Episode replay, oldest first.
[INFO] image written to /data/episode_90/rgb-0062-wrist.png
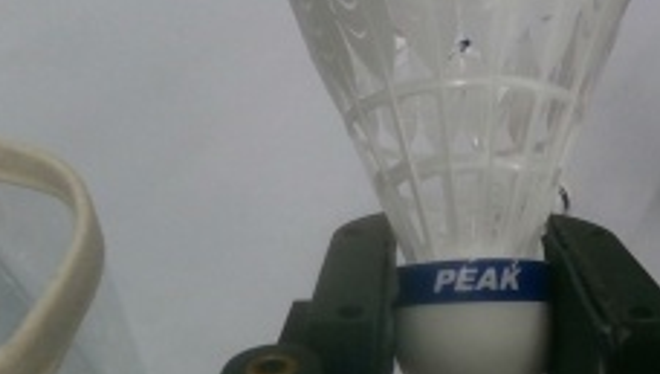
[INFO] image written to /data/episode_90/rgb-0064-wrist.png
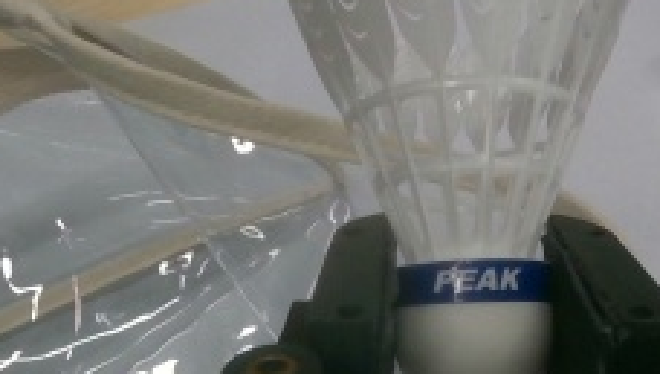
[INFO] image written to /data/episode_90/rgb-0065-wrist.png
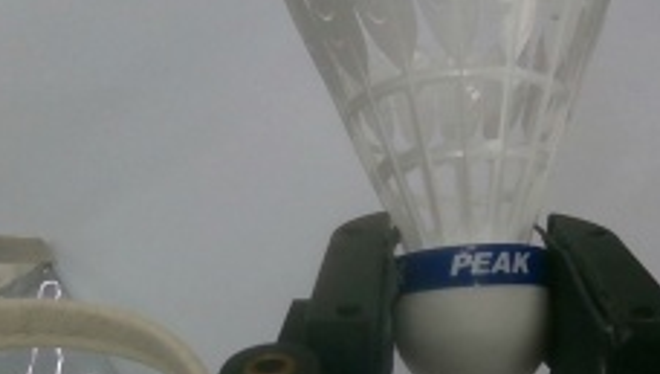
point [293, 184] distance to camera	314 mm
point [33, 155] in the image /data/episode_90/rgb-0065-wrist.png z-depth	297 mm
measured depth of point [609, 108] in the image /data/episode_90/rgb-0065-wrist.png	370 mm
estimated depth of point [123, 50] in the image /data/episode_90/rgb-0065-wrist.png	327 mm
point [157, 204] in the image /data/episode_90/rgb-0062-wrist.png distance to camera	328 mm
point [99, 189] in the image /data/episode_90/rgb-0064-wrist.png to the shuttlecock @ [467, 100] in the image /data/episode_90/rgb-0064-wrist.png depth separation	253 mm
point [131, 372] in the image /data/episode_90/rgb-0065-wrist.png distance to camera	267 mm
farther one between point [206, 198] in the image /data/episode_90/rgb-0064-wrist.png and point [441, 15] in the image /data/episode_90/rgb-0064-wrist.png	point [206, 198] in the image /data/episode_90/rgb-0064-wrist.png
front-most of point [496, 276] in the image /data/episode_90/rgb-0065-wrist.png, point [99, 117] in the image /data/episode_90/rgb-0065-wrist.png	point [496, 276] in the image /data/episode_90/rgb-0065-wrist.png
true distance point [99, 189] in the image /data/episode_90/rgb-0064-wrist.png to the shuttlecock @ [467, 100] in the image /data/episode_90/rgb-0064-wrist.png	285 mm
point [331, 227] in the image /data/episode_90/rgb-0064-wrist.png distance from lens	335 mm
